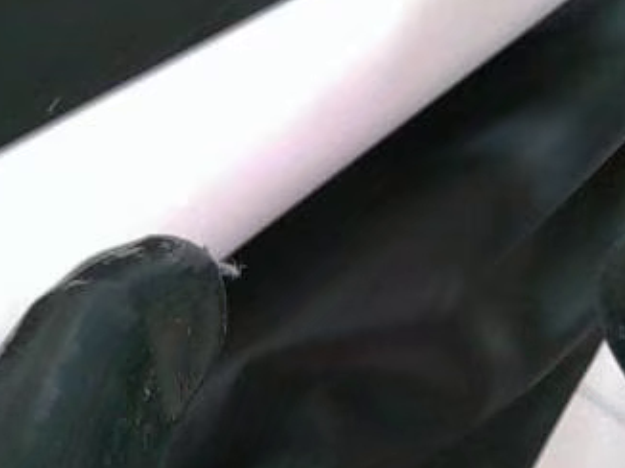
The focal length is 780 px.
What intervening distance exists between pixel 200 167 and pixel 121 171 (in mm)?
17

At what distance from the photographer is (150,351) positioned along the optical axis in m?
0.076

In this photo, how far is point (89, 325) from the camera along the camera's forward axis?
70mm

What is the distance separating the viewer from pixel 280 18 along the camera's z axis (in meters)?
0.174

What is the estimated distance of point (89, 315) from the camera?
0.071m

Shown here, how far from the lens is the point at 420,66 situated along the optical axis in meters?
0.196

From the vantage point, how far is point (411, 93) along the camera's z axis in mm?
197

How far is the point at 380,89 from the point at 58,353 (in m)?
0.135

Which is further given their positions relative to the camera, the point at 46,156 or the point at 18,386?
the point at 46,156

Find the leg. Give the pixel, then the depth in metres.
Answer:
[209,158], 0.159 metres

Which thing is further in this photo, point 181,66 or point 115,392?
point 181,66

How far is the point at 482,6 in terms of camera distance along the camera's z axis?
0.206m

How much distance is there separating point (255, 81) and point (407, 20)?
1.84 inches

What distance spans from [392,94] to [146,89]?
0.209ft

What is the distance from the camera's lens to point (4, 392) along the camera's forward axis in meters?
0.064

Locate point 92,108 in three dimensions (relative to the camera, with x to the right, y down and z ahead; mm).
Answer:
(-41, -24, 149)

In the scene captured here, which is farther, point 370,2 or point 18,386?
point 370,2

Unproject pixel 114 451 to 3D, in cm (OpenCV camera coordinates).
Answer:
(-1.7, 1.9, 6.8)
